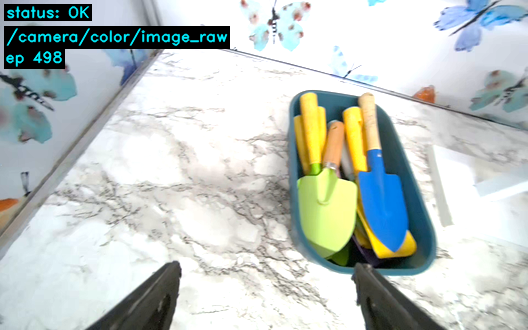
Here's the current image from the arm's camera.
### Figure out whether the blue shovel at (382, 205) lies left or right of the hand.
Right.

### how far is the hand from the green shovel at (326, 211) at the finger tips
14.2 cm.

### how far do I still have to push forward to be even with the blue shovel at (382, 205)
12.6 cm.

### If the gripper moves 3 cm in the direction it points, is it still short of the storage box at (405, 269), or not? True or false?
True.

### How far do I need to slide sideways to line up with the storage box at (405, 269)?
Right 14.1 cm.

